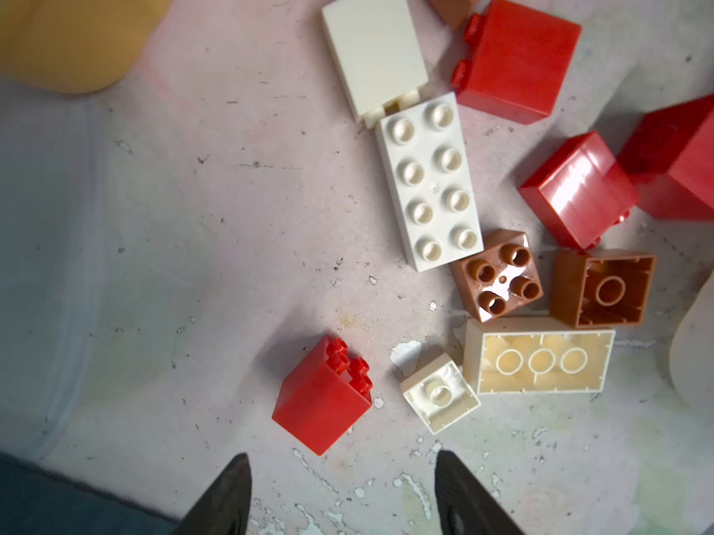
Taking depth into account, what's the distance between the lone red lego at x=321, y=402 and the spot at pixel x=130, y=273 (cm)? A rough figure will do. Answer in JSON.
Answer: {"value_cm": 12}
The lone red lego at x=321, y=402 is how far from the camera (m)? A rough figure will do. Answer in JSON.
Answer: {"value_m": 0.14}
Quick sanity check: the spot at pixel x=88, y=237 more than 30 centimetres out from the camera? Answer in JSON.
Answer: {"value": false}
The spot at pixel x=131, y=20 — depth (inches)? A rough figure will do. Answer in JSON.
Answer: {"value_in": 4}
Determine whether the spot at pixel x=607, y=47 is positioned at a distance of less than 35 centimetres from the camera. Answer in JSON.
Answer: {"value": true}
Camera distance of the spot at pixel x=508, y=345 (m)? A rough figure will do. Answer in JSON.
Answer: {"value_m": 0.15}
